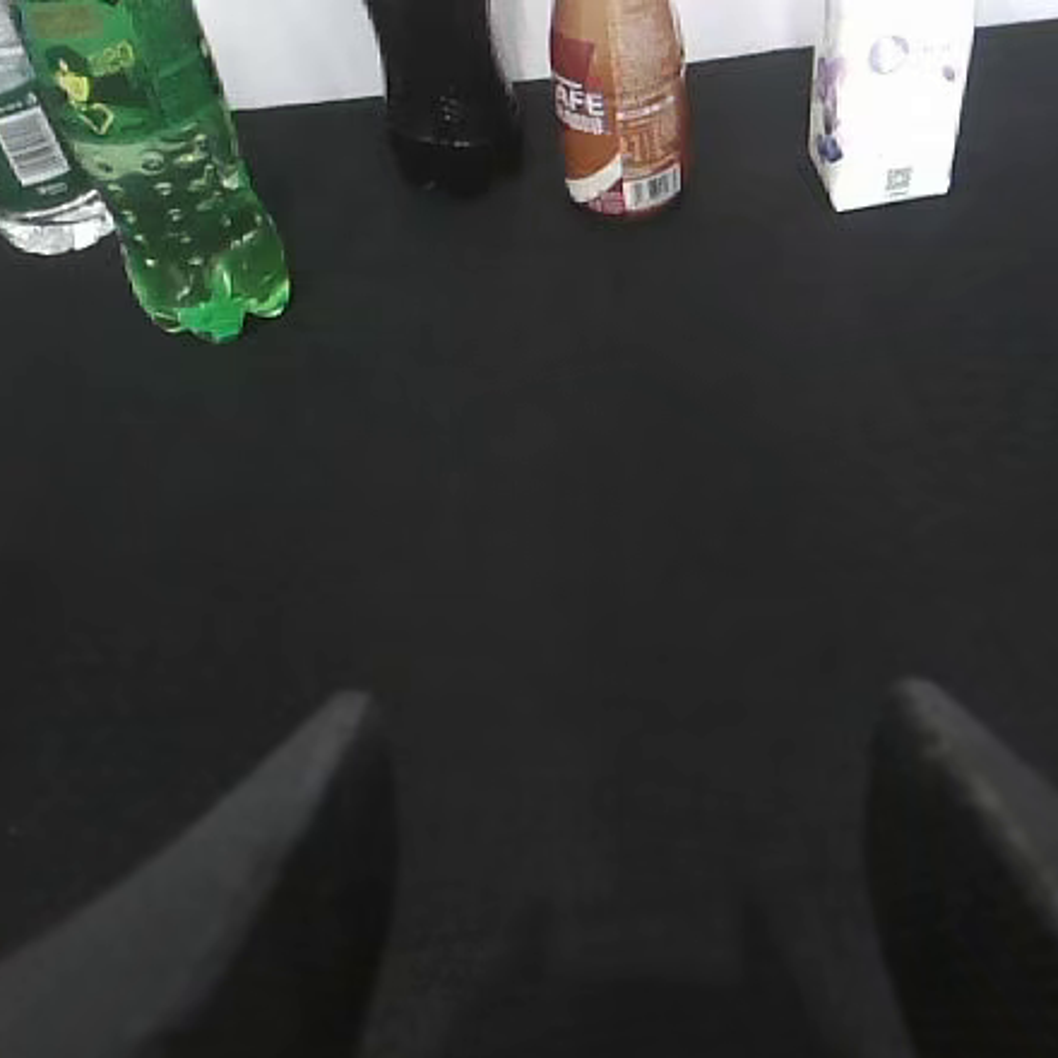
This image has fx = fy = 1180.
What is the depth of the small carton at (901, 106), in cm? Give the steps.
True span ≈ 6.0 cm
Endpoints: (810, 100), (959, 110)
Span in the image = √((959 − 810)² + (110 − 100)²) = 149 px
Depth = focal length × true span ÷ span in the image = 1180 × 6.0 ÷ 149 = 47.5 cm
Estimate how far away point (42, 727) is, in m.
0.363
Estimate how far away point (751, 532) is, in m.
0.387
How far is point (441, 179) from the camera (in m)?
0.522
